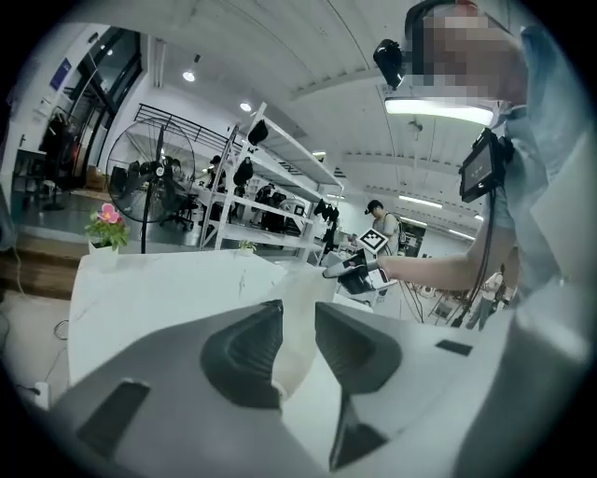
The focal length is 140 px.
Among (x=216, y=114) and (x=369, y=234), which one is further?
(x=216, y=114)

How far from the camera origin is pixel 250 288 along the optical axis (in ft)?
1.342

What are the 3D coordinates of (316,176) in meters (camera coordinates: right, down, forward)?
(0.348, -1.092, 2.504)

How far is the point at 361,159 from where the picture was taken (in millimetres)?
2838

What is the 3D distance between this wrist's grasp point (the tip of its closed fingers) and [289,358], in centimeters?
20.2

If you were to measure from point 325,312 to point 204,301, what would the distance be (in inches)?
12.63

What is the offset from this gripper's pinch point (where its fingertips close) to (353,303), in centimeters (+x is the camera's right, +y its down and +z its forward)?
(20.6, 21.4, 38.7)

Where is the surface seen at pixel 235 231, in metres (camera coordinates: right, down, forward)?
(-0.697, -0.038, 1.496)

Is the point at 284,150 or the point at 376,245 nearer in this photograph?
the point at 376,245

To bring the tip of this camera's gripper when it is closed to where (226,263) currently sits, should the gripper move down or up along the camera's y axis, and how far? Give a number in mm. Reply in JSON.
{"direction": "down", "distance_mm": 58}

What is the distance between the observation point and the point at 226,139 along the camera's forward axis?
5465mm

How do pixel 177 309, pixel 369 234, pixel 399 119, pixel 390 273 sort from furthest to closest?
pixel 399 119
pixel 369 234
pixel 390 273
pixel 177 309

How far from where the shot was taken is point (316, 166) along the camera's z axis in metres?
1.986

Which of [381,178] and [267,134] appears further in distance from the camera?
[381,178]

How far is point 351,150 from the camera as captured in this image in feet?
9.479

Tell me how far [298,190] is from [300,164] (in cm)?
47.5

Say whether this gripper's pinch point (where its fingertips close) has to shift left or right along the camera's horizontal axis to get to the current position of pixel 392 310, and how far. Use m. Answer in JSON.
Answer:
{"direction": "right", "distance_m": 1.644}

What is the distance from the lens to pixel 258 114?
107.7cm

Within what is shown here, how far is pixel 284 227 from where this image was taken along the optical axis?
300.7cm

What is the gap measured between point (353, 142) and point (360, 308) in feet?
10.410

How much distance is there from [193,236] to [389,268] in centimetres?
240.9

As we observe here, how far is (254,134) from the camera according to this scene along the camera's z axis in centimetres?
110.0

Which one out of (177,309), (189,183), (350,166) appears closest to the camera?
(177,309)

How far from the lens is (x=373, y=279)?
30.9cm

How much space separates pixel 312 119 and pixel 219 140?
18.213 ft

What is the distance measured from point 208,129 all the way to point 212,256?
7.272 m

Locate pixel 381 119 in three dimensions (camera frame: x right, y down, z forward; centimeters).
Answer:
(128.3, -180.2, 161.8)
